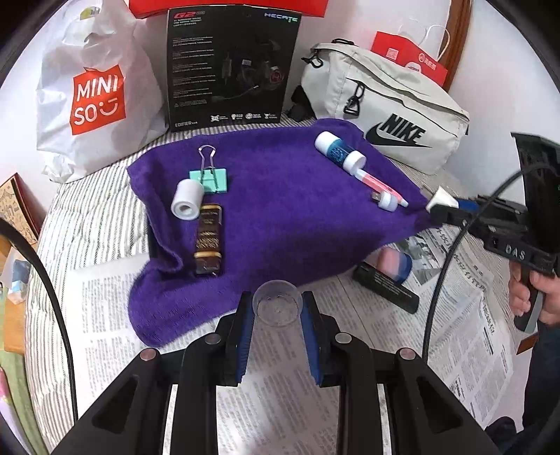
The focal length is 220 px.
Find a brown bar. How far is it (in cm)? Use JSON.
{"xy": [209, 243], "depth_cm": 18.0}
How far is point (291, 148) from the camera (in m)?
0.300
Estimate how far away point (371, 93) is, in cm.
28.0
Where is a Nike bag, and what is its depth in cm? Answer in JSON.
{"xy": [385, 109], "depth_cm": 29.0}
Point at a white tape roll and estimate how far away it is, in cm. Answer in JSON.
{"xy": [187, 200], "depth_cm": 18.5}
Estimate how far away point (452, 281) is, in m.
0.210
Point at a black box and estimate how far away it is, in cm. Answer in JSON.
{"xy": [231, 67], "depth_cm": 25.2}
